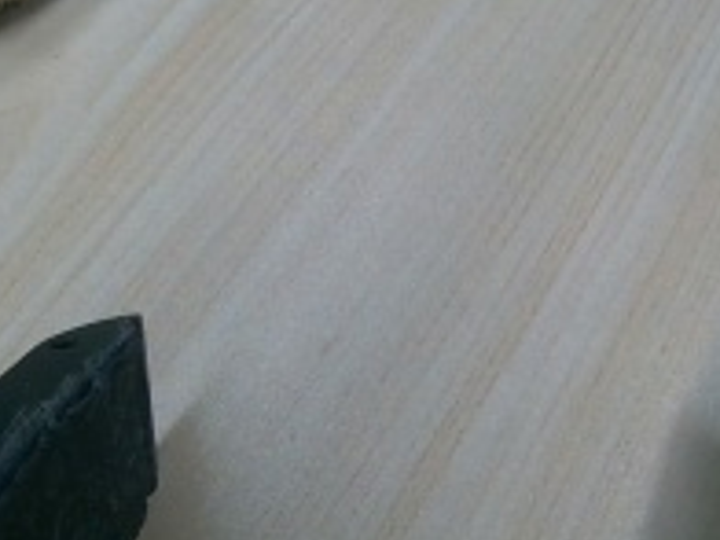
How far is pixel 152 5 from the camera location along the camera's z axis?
14.8cm

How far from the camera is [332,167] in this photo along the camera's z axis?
5.02 inches

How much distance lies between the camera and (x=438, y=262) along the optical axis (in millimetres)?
118

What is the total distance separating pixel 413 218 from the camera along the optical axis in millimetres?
122

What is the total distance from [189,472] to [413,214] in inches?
1.96

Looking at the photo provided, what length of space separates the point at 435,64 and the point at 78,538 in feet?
0.318

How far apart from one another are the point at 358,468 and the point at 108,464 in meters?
0.034

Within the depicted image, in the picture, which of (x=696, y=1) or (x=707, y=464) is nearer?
(x=707, y=464)

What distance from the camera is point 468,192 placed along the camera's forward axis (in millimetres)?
124

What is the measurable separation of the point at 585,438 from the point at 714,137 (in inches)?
2.27

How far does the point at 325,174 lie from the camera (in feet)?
0.416

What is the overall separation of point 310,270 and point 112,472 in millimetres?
47

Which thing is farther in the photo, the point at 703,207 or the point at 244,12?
the point at 244,12

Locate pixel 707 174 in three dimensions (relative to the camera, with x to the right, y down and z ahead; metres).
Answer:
(0.055, -0.015, 0.124)

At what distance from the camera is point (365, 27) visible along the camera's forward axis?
14.3cm

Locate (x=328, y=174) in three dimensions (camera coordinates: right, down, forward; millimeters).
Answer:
(-5, -15, 127)

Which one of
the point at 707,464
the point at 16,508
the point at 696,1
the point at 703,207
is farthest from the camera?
the point at 696,1

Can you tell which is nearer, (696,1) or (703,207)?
(703,207)

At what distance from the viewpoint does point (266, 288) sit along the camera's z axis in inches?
4.58

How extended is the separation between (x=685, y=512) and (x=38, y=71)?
12.3 cm

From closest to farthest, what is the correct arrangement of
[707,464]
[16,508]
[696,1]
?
[16,508] < [707,464] < [696,1]

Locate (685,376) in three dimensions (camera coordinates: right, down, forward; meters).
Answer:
(0.045, 0.015, 0.107)

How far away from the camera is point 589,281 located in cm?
11.5
